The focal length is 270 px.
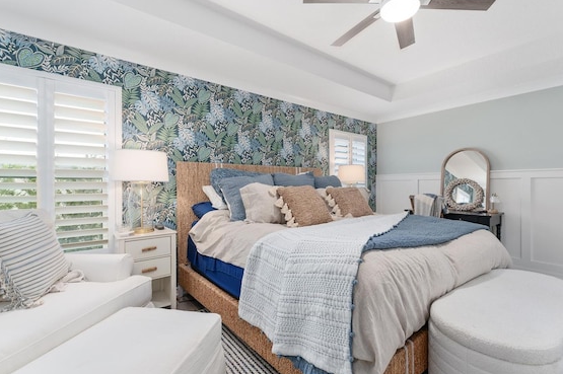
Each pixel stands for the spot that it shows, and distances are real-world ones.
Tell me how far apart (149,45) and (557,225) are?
4839 millimetres

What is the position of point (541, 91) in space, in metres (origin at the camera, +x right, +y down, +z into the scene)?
(3.22, -1.18, 3.31)

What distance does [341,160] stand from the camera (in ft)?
14.9

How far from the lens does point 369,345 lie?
1056 millimetres

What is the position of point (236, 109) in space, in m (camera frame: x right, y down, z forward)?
(-0.54, -0.94, 3.34)

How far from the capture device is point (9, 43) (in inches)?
82.1

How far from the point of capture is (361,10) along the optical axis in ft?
7.68

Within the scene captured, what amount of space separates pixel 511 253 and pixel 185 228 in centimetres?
414

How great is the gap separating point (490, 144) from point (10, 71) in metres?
5.20

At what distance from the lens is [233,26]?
249 centimetres

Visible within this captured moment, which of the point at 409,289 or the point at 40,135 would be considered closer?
the point at 409,289

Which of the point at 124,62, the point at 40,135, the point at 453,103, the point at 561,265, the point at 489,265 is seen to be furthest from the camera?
the point at 453,103

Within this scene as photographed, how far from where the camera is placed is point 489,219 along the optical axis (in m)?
3.29

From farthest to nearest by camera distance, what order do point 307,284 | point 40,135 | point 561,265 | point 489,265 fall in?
point 561,265 → point 40,135 → point 489,265 → point 307,284

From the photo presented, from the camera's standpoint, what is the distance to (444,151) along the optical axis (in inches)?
165

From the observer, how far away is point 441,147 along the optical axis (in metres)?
4.25

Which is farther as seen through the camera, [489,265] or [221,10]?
[221,10]

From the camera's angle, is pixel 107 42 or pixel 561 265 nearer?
pixel 107 42

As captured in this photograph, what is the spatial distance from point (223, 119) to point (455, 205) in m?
3.42

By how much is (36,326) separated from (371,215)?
2.66 meters

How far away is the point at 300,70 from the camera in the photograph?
299cm

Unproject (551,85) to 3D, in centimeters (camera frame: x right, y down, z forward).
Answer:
(326, -122, 323)

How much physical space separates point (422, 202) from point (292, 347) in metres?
3.14
